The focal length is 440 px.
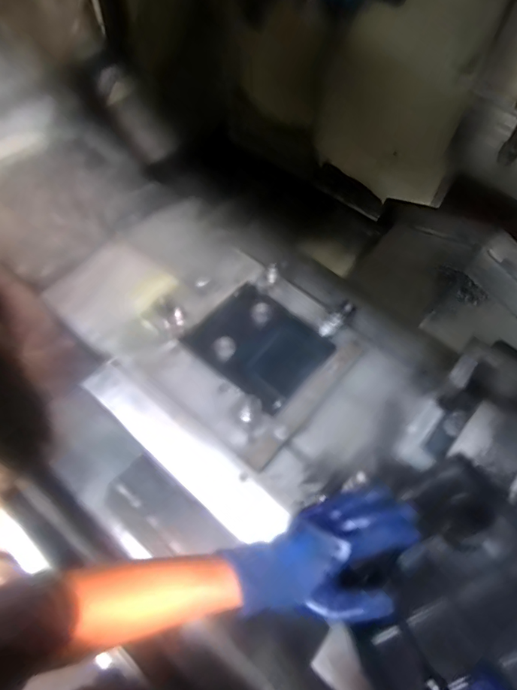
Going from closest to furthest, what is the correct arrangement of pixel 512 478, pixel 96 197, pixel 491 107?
pixel 512 478
pixel 491 107
pixel 96 197

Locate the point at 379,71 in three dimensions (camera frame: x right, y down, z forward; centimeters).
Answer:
(38.4, -87.1, 141.4)

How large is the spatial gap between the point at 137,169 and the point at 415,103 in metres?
1.01

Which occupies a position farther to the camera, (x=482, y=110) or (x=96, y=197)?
(x=96, y=197)

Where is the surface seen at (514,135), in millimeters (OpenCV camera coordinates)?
(352, -288, 611)

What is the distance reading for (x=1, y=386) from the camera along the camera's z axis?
1.34 meters

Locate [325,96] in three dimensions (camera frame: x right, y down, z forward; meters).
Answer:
(0.242, -0.894, 1.596)

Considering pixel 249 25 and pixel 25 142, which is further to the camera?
pixel 249 25

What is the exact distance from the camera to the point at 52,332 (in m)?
1.59

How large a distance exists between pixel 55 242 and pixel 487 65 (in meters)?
1.40

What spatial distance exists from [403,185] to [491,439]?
1.10m

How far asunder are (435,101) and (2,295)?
5.000 ft

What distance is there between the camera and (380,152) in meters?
1.56

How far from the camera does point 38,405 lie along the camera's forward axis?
4.583 feet

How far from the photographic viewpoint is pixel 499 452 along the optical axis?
72.8 centimetres

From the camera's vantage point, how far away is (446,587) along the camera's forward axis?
435 millimetres

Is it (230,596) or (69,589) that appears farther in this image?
(230,596)

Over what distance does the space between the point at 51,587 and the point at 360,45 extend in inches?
63.70

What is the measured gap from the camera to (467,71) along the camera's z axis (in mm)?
1229

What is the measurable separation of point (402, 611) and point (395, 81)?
149.4cm

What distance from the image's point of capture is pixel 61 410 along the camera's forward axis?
139.1 centimetres

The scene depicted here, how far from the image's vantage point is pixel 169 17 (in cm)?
148.3

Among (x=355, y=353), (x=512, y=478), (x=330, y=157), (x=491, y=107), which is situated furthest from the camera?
(x=330, y=157)
